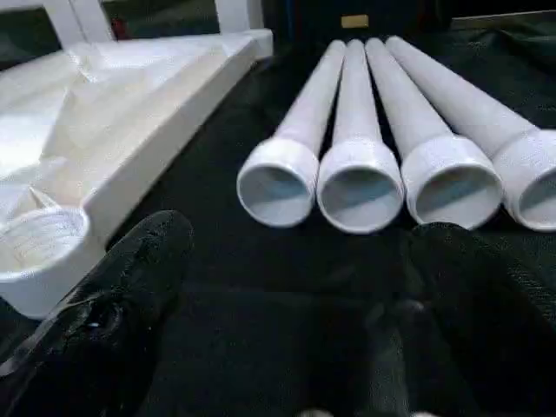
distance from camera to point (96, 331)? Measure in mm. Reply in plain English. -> That's 59 mm.
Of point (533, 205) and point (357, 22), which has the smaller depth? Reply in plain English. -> Going with point (533, 205).
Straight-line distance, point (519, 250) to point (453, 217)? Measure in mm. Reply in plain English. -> Approximately 34 mm.
